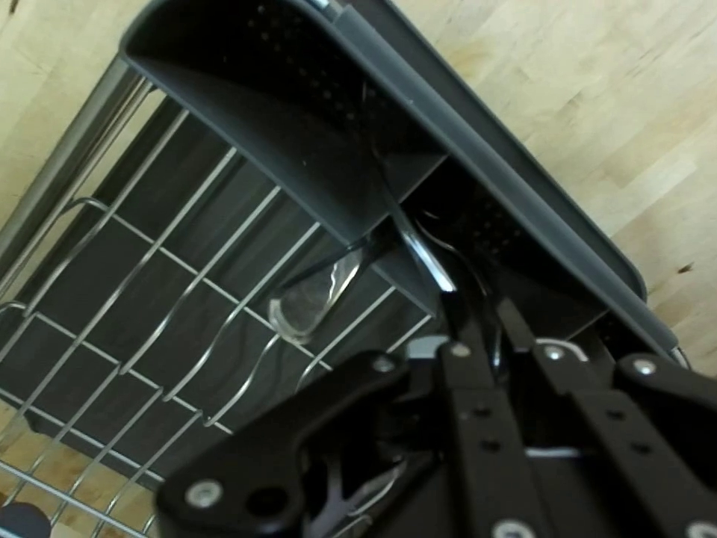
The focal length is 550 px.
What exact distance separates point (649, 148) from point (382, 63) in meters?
0.244

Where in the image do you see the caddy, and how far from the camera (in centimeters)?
(467, 146), 19.9 centimeters

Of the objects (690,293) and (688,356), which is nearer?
(690,293)

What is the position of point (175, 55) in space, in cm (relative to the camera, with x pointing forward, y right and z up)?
(19.4, -6.4, 7.5)

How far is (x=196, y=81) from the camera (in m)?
0.195

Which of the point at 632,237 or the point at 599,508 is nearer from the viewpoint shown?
the point at 599,508

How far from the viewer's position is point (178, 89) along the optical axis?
185 mm

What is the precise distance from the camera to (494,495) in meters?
0.074

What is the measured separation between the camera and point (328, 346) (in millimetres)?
362

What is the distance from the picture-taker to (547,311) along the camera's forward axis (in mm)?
254

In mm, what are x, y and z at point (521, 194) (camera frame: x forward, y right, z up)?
(209, 63, 29)

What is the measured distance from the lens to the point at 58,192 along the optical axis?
0.838 ft

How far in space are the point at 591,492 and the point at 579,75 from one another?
30.3 centimetres

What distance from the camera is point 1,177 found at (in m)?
0.364

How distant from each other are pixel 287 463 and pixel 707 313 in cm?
41.3

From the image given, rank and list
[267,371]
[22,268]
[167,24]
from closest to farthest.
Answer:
[167,24] → [22,268] → [267,371]

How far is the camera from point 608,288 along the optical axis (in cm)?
22.2

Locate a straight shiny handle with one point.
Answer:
(423, 251)

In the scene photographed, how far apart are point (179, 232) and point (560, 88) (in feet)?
0.806
